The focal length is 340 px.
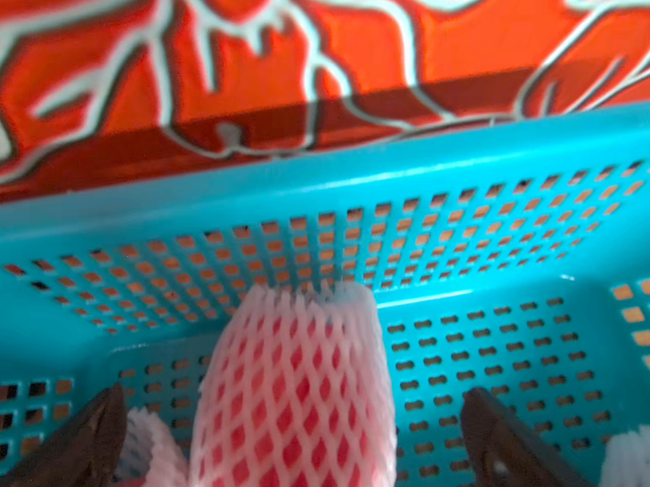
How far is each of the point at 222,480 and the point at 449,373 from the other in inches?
5.00

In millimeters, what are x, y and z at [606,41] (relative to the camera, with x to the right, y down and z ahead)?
(146, -99, 183)

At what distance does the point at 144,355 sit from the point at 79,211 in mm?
110

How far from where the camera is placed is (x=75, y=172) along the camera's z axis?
0.186 meters

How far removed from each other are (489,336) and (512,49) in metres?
0.143

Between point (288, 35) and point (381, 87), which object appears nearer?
point (288, 35)

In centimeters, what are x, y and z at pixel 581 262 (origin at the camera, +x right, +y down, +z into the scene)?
(13.8, 0.8, 20.1)

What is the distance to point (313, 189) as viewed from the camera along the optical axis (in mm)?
113

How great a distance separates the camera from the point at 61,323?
15.1cm

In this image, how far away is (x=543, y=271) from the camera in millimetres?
206

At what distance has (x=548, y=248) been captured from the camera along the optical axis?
0.184 m

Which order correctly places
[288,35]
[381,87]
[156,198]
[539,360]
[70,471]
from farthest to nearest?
[539,360] → [381,87] → [288,35] → [156,198] → [70,471]

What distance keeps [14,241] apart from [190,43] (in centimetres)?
9.5

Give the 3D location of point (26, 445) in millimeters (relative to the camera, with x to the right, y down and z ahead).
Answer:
(-133, 84, 148)

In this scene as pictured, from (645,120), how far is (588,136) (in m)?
0.021

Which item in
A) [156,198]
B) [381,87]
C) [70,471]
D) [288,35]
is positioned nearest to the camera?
[70,471]

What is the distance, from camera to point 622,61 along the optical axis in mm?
199

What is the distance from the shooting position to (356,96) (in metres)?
0.180

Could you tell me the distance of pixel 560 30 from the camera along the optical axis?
169 mm

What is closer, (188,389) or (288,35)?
(288,35)

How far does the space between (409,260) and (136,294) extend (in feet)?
0.417

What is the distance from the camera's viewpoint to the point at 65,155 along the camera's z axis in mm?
172

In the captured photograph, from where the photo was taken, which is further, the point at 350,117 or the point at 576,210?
the point at 350,117
